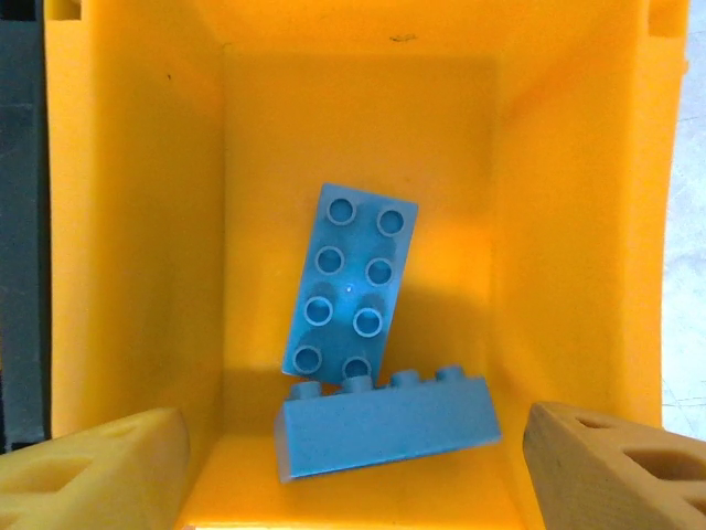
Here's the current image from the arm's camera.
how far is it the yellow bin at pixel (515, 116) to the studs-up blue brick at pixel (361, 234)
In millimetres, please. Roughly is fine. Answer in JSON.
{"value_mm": 64}
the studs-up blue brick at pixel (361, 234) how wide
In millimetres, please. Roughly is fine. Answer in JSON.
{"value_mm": 31}
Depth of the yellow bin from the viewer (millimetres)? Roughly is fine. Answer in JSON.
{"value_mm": 142}
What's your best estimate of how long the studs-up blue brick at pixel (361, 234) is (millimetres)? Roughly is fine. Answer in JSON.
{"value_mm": 62}
